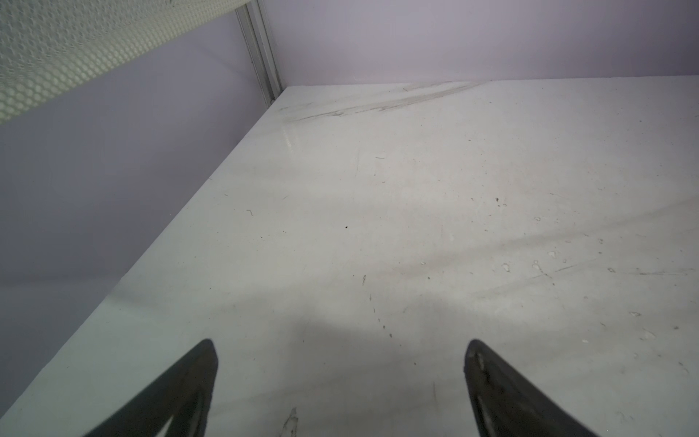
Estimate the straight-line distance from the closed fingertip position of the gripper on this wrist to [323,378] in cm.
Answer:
6.1

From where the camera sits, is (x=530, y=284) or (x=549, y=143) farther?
(x=549, y=143)

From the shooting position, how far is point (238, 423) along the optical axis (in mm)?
134

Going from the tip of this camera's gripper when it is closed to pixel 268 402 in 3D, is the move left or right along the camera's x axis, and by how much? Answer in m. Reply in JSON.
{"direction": "left", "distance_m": 0.041}

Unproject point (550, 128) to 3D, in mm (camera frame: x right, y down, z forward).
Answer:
(217, -84, 256)

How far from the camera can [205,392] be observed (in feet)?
0.283

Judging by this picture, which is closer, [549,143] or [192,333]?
[192,333]

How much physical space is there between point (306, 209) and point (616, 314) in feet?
0.721

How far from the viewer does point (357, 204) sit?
226 mm

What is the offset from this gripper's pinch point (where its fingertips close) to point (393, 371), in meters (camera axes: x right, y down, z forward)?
(0.029, 0.032, 0.045)

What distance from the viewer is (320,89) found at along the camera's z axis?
400mm

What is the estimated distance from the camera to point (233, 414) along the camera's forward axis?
0.447ft

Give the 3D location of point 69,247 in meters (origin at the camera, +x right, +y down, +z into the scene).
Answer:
(-0.237, 0.027, 0.212)

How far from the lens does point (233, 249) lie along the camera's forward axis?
213mm

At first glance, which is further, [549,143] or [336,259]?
[549,143]

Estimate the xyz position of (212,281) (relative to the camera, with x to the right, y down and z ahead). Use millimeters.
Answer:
(-103, 49, 194)

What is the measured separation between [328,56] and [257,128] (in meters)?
0.176

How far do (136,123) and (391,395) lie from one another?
32.8 centimetres

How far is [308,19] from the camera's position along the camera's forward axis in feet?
1.253

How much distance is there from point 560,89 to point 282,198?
0.358 metres

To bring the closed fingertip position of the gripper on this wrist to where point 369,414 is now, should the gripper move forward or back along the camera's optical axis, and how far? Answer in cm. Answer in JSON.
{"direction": "forward", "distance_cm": 3.4}

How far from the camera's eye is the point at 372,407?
5.11 inches

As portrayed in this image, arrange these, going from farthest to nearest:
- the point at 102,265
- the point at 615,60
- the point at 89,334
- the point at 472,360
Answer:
the point at 615,60 → the point at 102,265 → the point at 89,334 → the point at 472,360

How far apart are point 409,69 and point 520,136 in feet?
0.692

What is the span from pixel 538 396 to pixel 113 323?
25.4cm

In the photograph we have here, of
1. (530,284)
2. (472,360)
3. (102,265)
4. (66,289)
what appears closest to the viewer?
(472,360)

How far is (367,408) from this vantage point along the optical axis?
130 millimetres
